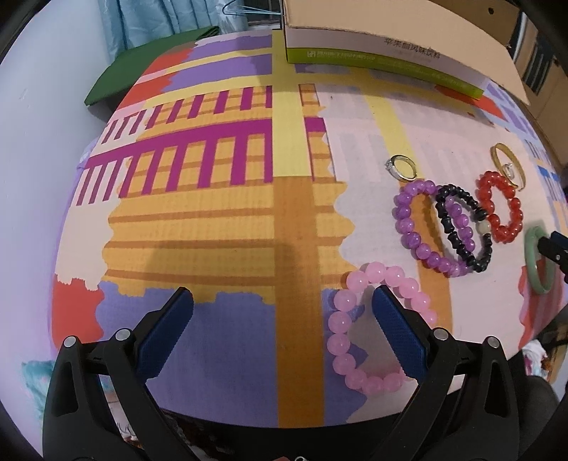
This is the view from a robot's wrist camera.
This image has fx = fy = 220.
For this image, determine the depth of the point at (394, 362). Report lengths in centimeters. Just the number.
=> 9.7
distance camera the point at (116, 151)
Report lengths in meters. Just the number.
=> 0.168
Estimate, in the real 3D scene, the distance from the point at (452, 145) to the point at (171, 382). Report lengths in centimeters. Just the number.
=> 29.4
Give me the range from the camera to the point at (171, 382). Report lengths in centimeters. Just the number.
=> 9.8
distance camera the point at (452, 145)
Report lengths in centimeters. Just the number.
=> 15.0
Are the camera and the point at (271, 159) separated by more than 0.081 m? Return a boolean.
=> true
